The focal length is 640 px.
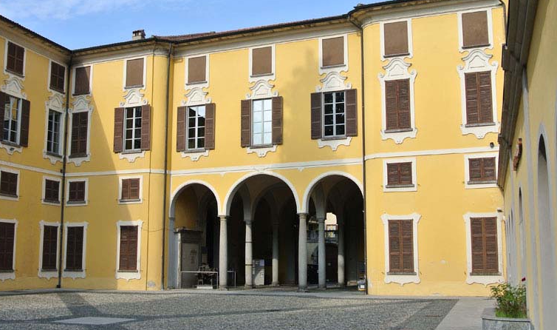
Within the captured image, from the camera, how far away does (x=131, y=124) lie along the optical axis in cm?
2508

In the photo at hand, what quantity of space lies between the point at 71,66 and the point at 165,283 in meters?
9.75

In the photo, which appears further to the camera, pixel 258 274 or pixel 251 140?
pixel 258 274

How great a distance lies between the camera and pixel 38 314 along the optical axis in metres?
14.3

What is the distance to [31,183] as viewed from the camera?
23.9 metres

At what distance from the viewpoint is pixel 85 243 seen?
2499cm

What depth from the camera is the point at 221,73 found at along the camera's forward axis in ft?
80.4

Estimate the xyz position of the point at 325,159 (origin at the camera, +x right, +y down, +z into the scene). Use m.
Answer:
(1.64, -0.19, 22.49)

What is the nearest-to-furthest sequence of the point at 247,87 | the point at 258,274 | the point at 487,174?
the point at 487,174 < the point at 247,87 < the point at 258,274

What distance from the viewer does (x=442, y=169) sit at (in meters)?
20.7

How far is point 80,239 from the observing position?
82.3 feet

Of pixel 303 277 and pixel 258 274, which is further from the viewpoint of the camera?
pixel 258 274

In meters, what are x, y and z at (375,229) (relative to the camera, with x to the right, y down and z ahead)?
(3.17, 2.11, 20.97)

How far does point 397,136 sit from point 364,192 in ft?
7.05

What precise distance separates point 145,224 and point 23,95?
258 inches

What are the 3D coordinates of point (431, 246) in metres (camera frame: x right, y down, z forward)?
(4.86, 2.59, 20.39)

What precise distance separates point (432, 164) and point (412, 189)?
3.38 ft

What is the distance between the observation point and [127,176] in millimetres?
24734

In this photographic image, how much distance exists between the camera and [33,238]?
23.9 m

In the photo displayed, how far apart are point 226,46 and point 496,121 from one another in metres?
10.3

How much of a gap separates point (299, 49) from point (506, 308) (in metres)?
15.6

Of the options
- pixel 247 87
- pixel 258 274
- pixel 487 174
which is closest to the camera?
pixel 487 174

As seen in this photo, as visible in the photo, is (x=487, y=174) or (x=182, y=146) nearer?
(x=487, y=174)
